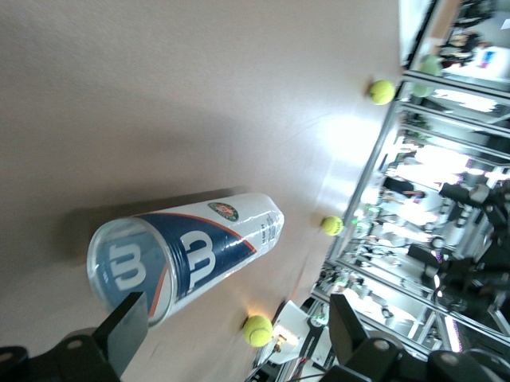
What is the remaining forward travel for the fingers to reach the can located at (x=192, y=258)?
4.4 centimeters

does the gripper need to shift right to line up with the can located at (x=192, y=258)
nope

